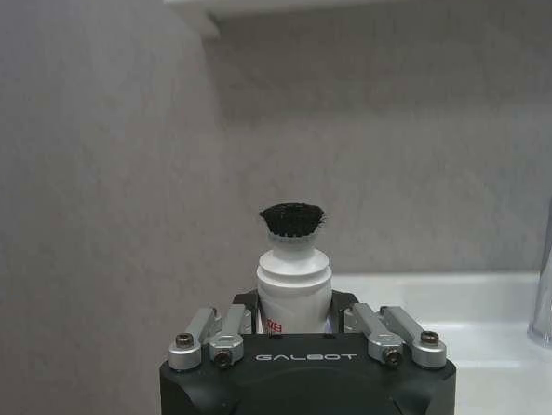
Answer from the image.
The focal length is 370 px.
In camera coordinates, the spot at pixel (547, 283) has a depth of 44 centimeters.
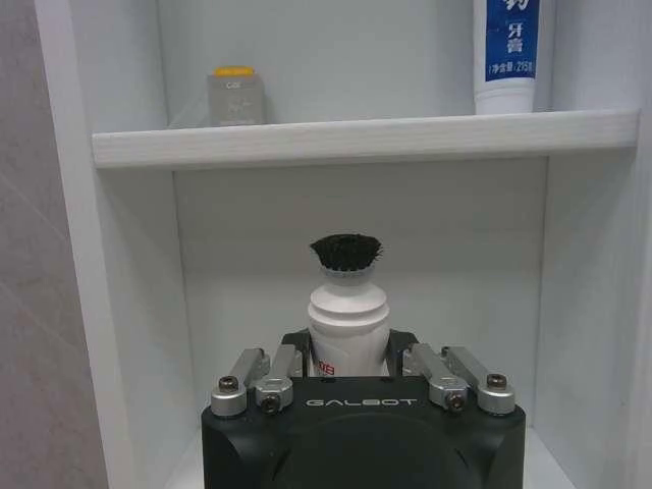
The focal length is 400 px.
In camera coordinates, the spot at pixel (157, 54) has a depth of 27 centimeters.
